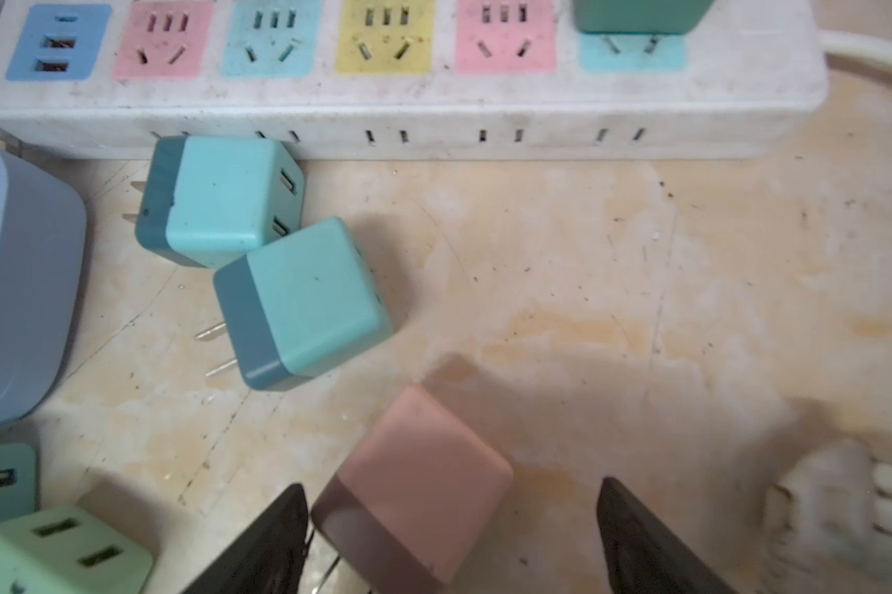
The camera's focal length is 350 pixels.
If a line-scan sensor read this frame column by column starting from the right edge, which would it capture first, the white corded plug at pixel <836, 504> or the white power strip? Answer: the white corded plug
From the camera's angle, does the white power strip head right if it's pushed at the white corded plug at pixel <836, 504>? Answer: yes
